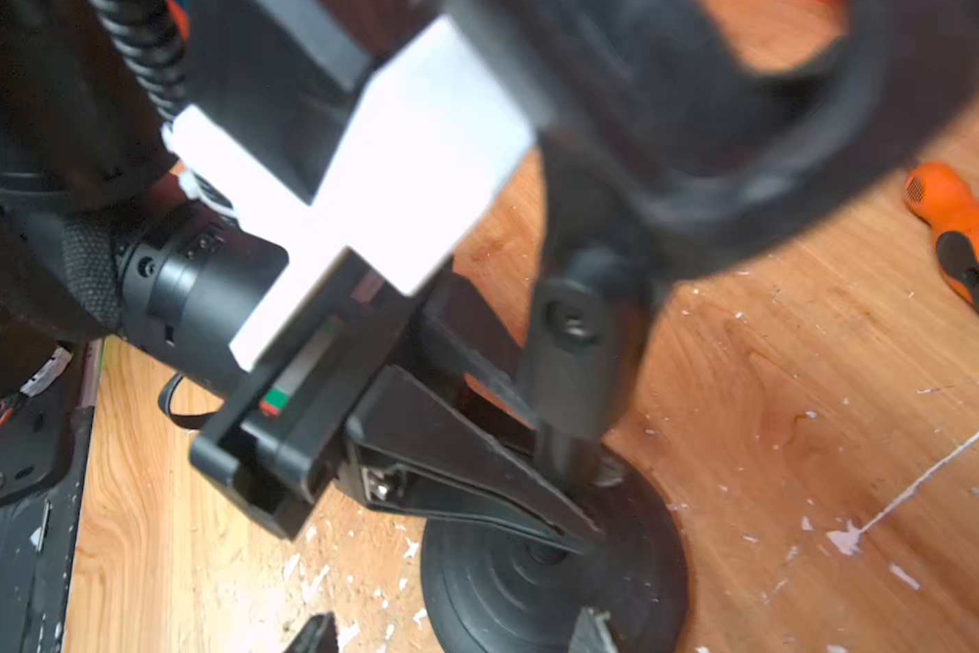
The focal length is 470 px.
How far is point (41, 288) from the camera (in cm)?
12.9
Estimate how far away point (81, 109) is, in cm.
11.0
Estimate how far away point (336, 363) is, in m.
0.121
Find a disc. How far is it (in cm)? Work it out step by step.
Pixel: (507, 592)
Endpoints: (438, 637), (687, 572)
Apparent size = sqrt((687 - 438)**2 + (637 - 572)**2) = 257 px
True size ~ 10.6 cm
Distance from the camera = focal length * true size / apparent size = 470 * 10.6 / 257 = 19.4 cm
